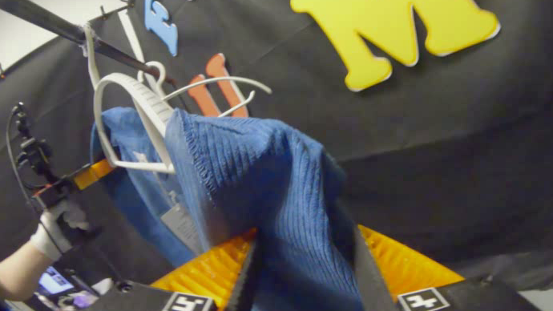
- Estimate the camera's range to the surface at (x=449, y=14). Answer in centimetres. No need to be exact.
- 30 cm
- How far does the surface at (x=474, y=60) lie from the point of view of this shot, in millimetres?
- 324 mm
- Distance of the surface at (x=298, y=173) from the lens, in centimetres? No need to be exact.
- 14 cm
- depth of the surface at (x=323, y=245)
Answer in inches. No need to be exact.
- 5 in
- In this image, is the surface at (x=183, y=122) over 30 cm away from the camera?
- No
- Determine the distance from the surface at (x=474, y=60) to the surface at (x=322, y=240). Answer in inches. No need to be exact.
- 18 in
